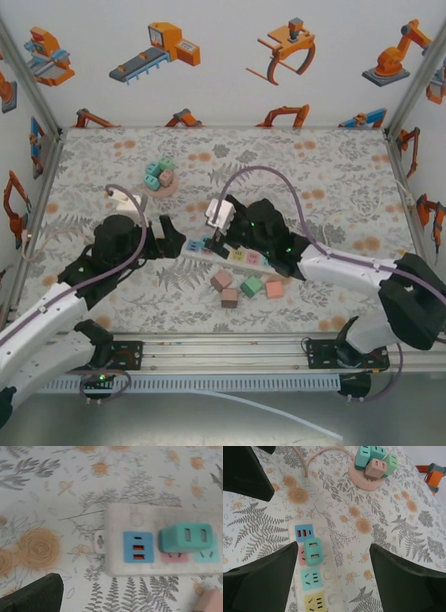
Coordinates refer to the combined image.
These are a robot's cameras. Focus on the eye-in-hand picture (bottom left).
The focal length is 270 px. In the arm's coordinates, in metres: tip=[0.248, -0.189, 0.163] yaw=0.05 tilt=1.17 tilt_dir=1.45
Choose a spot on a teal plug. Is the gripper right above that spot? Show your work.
Teal plug: pixel (187, 537)
Spot straight below the gripper: (93, 598)
Gap right in the image ≈ 0.072 m
Gap up in the image ≈ 0.054 m
Image right, in the arm's axes = (cos(yaw), sin(yaw)) = (cos(0.05), sin(0.05)) = (0.999, 0.050)
Image up, in the arm's axes = (-sin(yaw), cos(yaw)) = (-0.050, 0.999)
Move = gap right * image right + gap up * image up = 0.072 * (0.999, 0.050) + 0.054 * (-0.050, 0.999) = (0.069, 0.058) m
Target = tip + move = (0.248, -0.189) + (0.069, 0.058) = (0.317, -0.131) m
Length of the move = sqrt(0.069^2 + 0.058^2) = 0.090 m
Lined up (within 0.02 m)? 0.090 >= 0.02, so no
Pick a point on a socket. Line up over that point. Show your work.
Socket: pixel (150, 515)
Spot straight below the gripper: (93, 598)
Gap right in the image ≈ 0.052 m
Gap up in the image ≈ 0.091 m
Image right, in the arm's axes = (cos(yaw), sin(yaw)) = (cos(0.05), sin(0.05)) = (0.999, 0.050)
Image up, in the arm's axes = (-sin(yaw), cos(yaw)) = (-0.050, 0.999)
Move = gap right * image right + gap up * image up = 0.052 * (0.999, 0.050) + 0.091 * (-0.050, 0.999) = (0.047, 0.094) m
Target = tip + move = (0.248, -0.189) + (0.047, 0.094) = (0.295, -0.095) m
Length of the move = sqrt(0.047^2 + 0.094^2) = 0.105 m
Lined up to begin with (within 0.02 m)? 0.105 >= 0.02, so no
